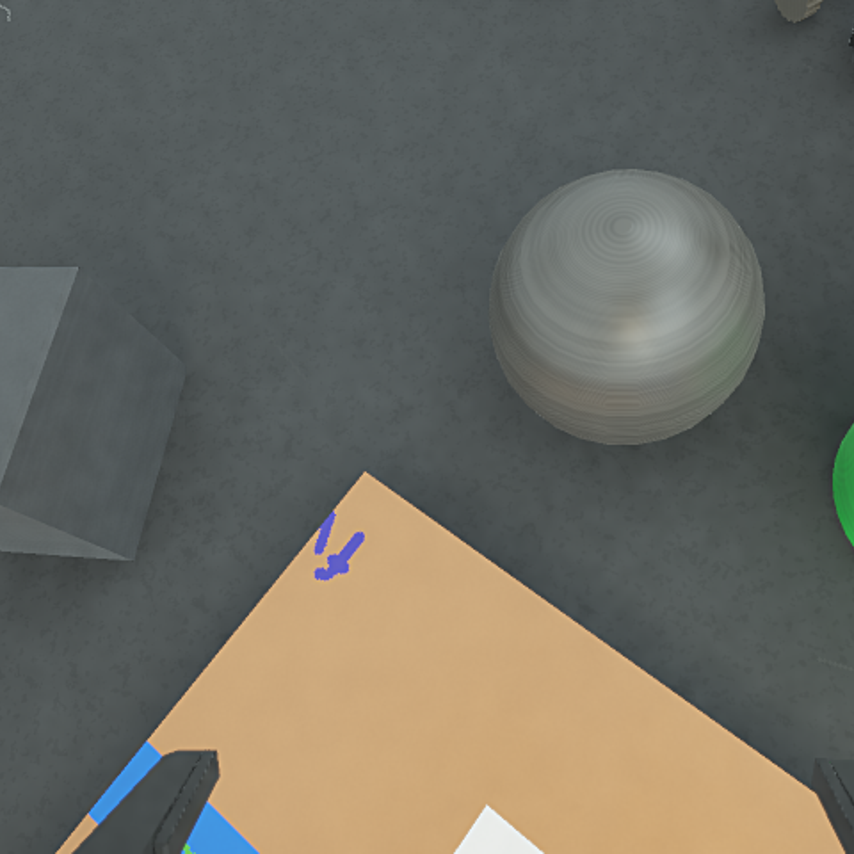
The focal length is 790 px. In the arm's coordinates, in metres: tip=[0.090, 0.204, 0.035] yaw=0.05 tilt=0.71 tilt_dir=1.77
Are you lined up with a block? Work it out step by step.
Block: pixel (20, 415)
Spot straight below the gripper: (547, 765)
Offset right in the image ≈ -0.096 m
Offset up in the image ≈ 0.059 m
Image right, in the arm's axes = (cos(yaw), sin(yaw)) = (cos(0.05), sin(0.05)) = (0.999, 0.050)
Image up, in the arm's axes = (-sin(yaw), cos(yaw)) = (-0.050, 0.999)
Move = offset right × image right + offset up × image up = -0.096 × (0.999, 0.050) + 0.059 × (-0.050, 0.999) = (-0.099, 0.054) m
Target = tip + move = (0.090, 0.204) + (-0.099, 0.054) = (-0.009, 0.258) m
Distance to move = √((-0.099)² + 0.054²) = 0.113 m
Lined up (within 0.02 m)? 0.113 ≥ 0.02, so no
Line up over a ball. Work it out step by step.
Ball: pixel (627, 306)
Spot straight below the gripper: (547, 765)
Offset right in the image ≈ 0.017 m
Offset up in the image ≈ 0.072 m
Image right, in the arm's axes = (cos(yaw), sin(yaw)) = (cos(0.05), sin(0.05)) = (0.999, 0.050)
Image up, in the arm's axes = (-sin(yaw), cos(yaw)) = (-0.050, 0.999)
Move = offset right × image right + offset up × image up = 0.017 × (0.999, 0.050) + 0.072 × (-0.050, 0.999) = (0.013, 0.073) m
Target = tip + move = (0.090, 0.204) + (0.013, 0.073) = (0.103, 0.277) m
Distance to move = √(0.013² + 0.073²) = 0.074 m
Lined up already (within 0.02 m)? 0.074 ≥ 0.02, so no
